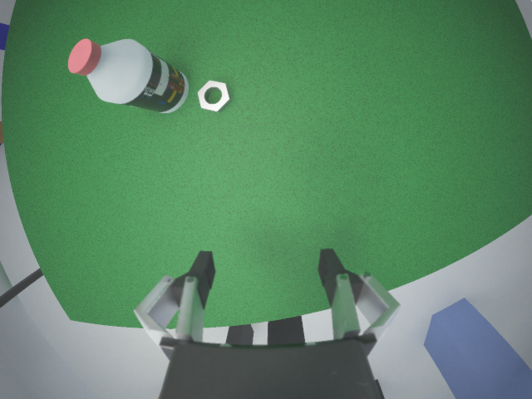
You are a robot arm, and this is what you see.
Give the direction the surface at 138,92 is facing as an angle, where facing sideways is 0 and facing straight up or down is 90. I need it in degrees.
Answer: About 0°
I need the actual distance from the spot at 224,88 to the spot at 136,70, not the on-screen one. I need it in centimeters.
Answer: About 12 cm
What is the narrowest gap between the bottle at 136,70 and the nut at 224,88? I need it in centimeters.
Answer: About 2 cm
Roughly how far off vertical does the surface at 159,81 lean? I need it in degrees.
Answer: About 0°
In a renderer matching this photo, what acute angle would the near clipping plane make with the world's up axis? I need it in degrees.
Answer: About 76°
